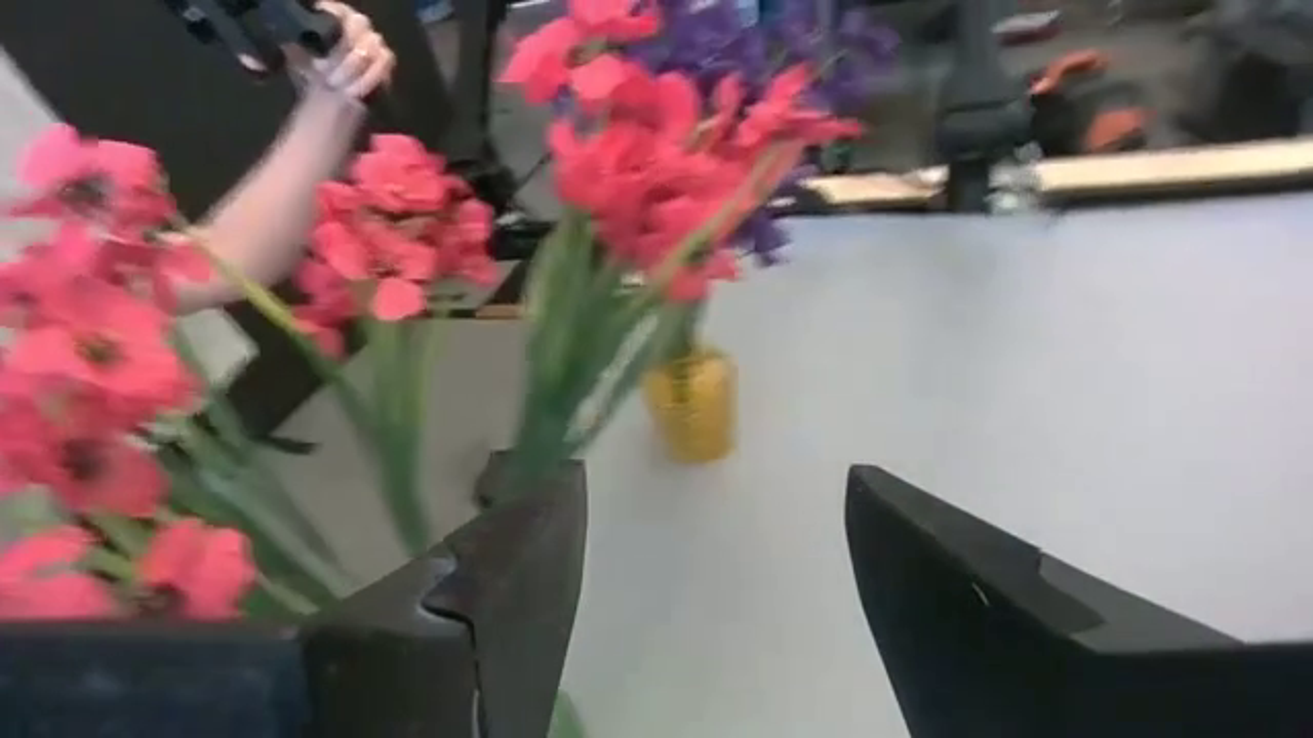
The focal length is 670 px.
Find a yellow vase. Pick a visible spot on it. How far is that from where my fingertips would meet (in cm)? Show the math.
Where the fingertips would meet: pixel (724, 485), depth ≈ 10.9 cm
Yellow vase: pixel (690, 388), depth ≈ 51.7 cm
Ahead = object depth - fingertip depth = 51.7 - 10.9 = 40.8 cm
Right of the fingertips ≈ 1.3 cm
Down from the fingertips ≈ -0.6 cm
Total distance = sqrt(ahead^2 + right^2 + down^2) = sqrt(40.8^2 + 1.3^2 + (-0.6)^2) = 40.8 cm
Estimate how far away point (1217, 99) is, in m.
2.005
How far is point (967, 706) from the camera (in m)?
0.072
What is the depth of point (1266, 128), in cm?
183.3
